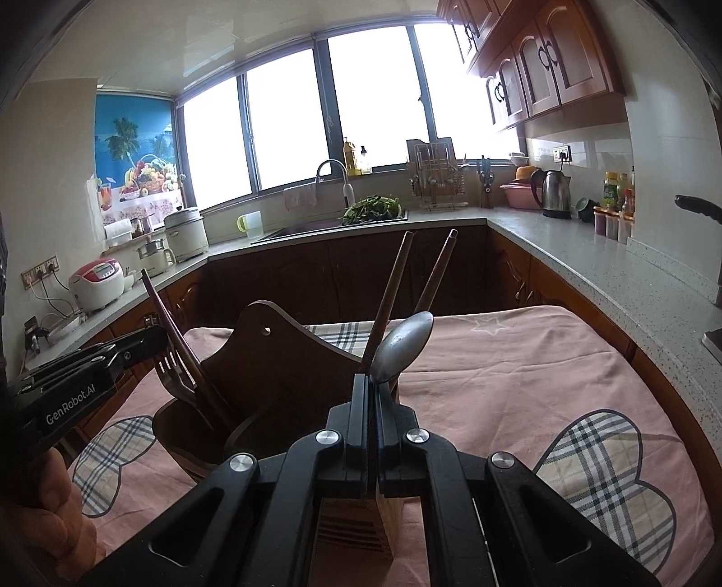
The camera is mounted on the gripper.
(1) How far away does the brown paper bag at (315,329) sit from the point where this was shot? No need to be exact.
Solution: not in view
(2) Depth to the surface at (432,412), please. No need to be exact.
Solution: approximately 11 in
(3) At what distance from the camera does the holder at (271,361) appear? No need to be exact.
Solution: approximately 6 in
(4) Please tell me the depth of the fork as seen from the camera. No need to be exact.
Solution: approximately 6 in
